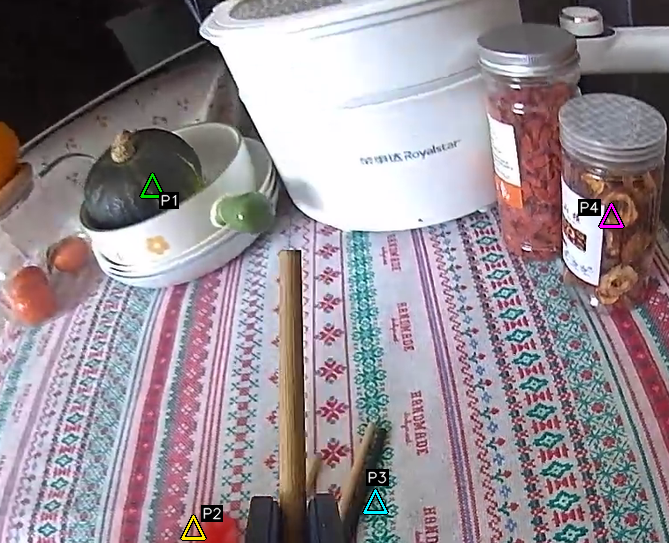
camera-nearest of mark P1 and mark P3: mark P3
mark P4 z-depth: 26 cm
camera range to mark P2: 27 cm
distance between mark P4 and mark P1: 31 cm
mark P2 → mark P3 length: 10 cm
